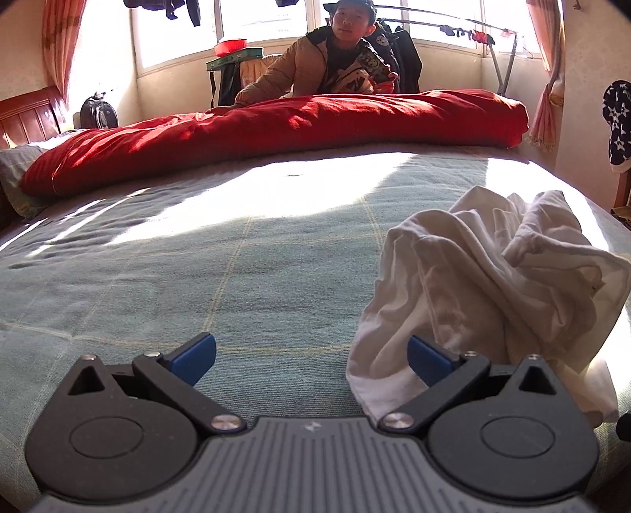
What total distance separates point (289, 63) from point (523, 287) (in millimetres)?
1095

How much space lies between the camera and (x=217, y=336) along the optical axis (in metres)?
0.22

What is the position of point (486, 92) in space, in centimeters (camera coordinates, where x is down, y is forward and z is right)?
(-57.1, 72.3, 57.3)

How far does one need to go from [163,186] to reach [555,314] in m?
0.70

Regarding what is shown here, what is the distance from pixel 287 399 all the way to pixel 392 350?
0.238ft

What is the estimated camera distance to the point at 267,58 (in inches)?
55.63

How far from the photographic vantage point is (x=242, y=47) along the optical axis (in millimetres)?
1387

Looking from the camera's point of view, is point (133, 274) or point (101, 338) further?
point (133, 274)

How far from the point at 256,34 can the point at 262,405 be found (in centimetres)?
257.2

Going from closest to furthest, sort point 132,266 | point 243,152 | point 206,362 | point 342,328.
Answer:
point 206,362 < point 342,328 < point 132,266 < point 243,152

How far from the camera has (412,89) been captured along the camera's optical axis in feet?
5.46

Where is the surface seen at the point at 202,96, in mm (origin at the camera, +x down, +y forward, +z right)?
(-1354, 1958, -875)

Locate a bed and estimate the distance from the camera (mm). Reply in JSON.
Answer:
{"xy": [197, 276], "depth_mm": 289}

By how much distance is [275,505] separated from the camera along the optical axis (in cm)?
3.8

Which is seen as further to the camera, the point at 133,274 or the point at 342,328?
the point at 133,274

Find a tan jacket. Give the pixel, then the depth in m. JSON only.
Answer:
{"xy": [315, 66], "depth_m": 0.888}

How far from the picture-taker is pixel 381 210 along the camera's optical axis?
371 mm

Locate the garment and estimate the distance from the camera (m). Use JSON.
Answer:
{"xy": [492, 284], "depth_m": 0.150}

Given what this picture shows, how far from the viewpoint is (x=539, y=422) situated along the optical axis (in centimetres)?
4.8

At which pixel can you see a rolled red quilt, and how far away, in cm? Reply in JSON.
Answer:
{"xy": [276, 130], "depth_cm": 65.0}

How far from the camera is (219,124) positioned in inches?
25.93
